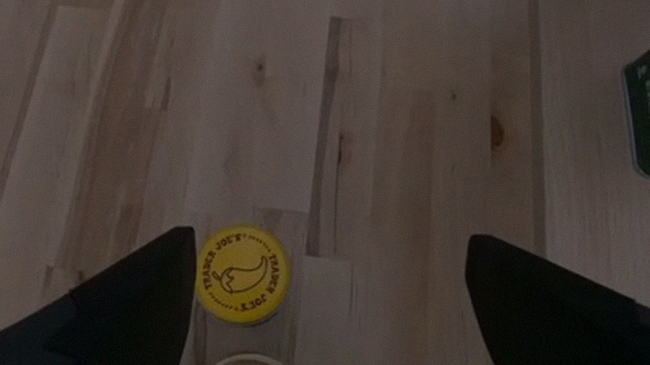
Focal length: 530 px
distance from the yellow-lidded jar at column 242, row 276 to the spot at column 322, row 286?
5 inches
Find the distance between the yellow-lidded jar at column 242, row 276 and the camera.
10 inches
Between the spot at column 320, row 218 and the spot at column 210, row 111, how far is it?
5 inches
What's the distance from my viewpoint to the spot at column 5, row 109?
15 inches
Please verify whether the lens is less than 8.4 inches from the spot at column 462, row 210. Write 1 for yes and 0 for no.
0
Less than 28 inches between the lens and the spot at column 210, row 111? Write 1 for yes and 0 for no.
1
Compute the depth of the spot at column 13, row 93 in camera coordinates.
15 inches
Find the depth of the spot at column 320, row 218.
15 inches
